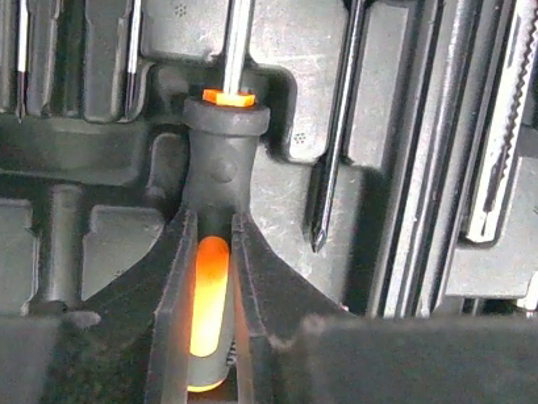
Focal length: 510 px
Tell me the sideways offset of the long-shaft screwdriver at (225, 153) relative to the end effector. 4 mm right
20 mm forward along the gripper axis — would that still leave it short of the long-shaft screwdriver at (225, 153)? no
